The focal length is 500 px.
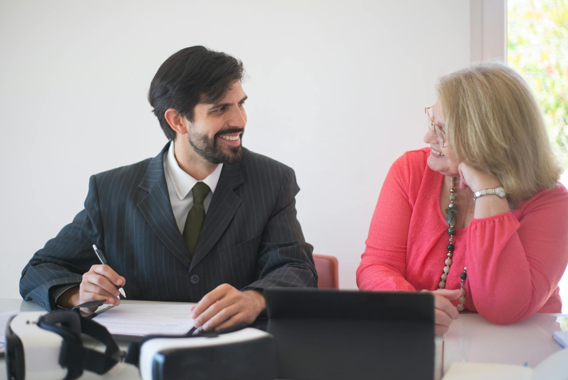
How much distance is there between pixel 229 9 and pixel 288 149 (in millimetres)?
782

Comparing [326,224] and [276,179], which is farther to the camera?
[326,224]

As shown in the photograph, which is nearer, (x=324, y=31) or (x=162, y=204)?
(x=162, y=204)

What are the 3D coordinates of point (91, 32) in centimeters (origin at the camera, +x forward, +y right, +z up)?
(274, -106, 87)

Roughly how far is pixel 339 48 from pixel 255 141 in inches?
24.4

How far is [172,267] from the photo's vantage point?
1.50m

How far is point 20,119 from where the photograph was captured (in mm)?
2841

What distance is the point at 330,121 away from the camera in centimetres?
243

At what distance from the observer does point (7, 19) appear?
2.83 metres

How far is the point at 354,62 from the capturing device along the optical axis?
7.84 ft

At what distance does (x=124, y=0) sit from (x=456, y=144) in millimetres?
2053

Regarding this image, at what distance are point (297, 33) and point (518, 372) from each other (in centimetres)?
196

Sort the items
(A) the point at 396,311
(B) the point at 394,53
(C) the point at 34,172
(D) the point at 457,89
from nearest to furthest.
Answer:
(A) the point at 396,311
(D) the point at 457,89
(B) the point at 394,53
(C) the point at 34,172

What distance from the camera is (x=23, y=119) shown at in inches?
112

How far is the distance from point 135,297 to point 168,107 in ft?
2.13

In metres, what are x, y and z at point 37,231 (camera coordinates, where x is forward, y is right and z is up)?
(2.85, -1.41, -0.24)

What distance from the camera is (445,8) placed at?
2255 millimetres

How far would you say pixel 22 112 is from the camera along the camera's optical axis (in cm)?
284

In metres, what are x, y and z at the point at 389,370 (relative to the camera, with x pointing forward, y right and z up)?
(0.82, 0.17, -0.30)

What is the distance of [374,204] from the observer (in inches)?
95.3

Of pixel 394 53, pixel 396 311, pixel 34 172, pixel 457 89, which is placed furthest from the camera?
pixel 34 172

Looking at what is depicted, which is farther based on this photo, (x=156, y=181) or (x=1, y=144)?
(x=1, y=144)

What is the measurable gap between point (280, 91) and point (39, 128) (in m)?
1.41
